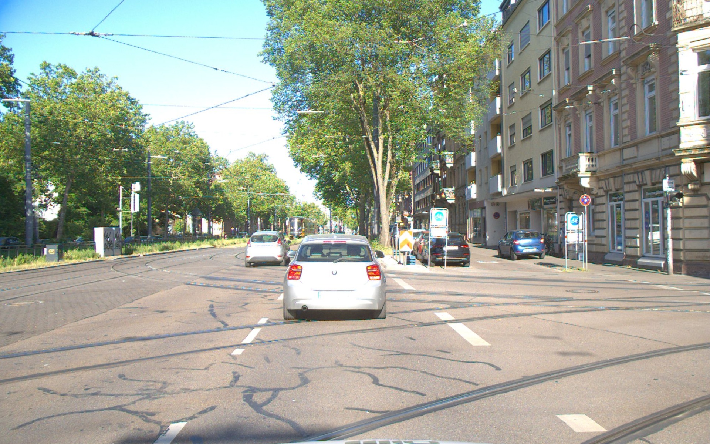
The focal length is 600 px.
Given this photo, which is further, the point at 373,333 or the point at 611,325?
the point at 611,325

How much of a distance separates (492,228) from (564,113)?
2005 cm

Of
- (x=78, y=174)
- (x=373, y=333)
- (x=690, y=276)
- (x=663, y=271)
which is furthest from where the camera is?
(x=78, y=174)

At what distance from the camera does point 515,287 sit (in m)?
15.6

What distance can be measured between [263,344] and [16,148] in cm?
5134

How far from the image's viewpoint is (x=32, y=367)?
6701mm

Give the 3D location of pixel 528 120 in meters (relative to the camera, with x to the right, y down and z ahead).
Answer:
(10.85, -6.04, 38.53)

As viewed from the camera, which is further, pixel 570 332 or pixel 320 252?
pixel 320 252

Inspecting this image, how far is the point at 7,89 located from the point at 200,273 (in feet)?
77.6

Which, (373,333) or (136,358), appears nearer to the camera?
(136,358)

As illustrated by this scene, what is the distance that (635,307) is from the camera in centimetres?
1153

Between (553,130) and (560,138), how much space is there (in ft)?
3.05

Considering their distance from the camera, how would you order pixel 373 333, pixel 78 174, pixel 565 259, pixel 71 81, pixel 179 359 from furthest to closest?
pixel 78 174
pixel 71 81
pixel 565 259
pixel 373 333
pixel 179 359

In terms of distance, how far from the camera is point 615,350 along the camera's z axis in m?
7.45

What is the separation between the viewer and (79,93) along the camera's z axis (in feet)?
184

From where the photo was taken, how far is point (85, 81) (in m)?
54.1

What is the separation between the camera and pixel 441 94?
3981cm

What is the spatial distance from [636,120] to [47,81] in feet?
165

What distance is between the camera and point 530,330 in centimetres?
882

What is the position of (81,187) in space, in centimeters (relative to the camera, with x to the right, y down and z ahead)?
(-2585, -270, 5519)

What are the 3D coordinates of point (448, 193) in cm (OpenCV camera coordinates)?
(949, -256, 6466)

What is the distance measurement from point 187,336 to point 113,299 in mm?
5263

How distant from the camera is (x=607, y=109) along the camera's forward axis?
26.5 m
